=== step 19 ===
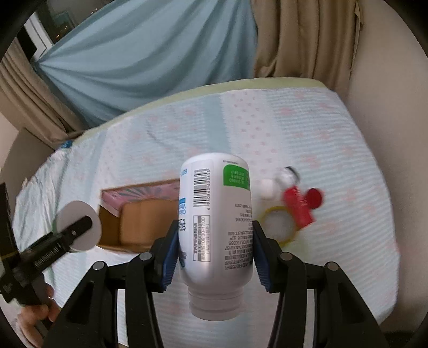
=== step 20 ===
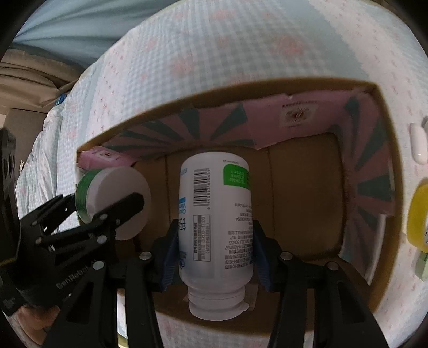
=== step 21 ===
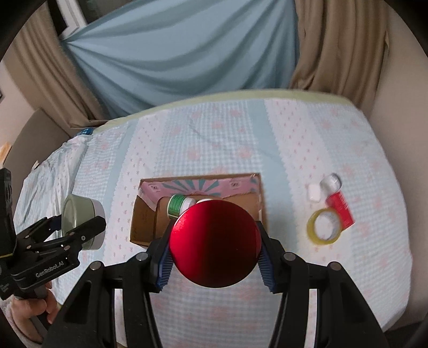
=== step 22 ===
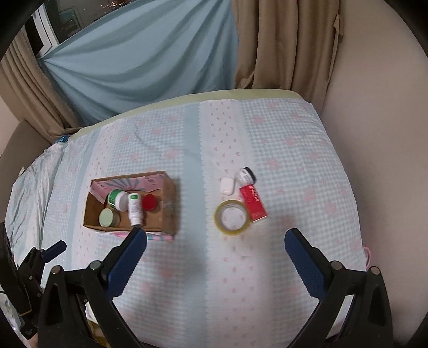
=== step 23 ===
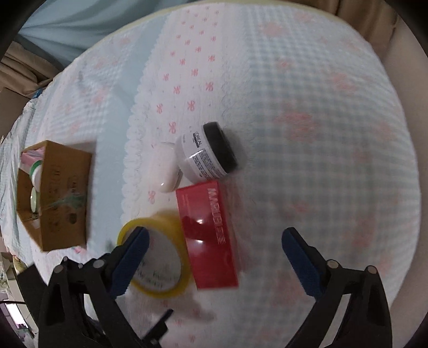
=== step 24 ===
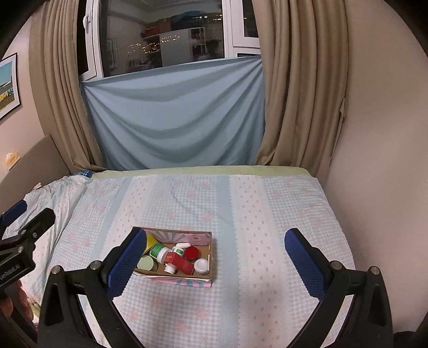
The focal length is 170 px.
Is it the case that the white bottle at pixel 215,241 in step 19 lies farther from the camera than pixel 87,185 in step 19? No
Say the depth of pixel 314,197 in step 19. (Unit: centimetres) 35.5 cm
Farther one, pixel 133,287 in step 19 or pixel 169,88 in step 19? Pixel 169,88 in step 19
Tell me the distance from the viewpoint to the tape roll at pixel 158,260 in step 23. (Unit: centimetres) 14.9 cm
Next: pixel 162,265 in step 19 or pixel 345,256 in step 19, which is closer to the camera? Pixel 162,265 in step 19
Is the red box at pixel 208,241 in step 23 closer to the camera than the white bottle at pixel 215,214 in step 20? No
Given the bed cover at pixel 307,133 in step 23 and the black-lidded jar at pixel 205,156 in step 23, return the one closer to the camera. The black-lidded jar
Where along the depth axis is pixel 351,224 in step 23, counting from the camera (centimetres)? 13.7 cm
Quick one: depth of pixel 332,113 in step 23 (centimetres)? 15.4 cm
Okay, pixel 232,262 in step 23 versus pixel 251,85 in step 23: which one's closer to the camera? Pixel 232,262 in step 23
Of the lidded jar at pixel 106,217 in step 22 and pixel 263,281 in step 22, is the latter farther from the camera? No
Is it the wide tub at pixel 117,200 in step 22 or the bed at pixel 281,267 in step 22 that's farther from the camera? The wide tub
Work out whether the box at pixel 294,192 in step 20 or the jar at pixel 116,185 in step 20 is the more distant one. The box
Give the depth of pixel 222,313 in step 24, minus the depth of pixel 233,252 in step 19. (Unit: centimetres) 32.6 cm
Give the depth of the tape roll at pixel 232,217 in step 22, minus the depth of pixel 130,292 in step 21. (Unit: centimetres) 40.7 cm
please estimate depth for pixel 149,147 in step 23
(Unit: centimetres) 20.2 cm
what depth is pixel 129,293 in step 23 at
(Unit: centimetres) 18.9 cm
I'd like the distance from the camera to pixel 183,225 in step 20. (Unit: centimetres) 9.4 cm
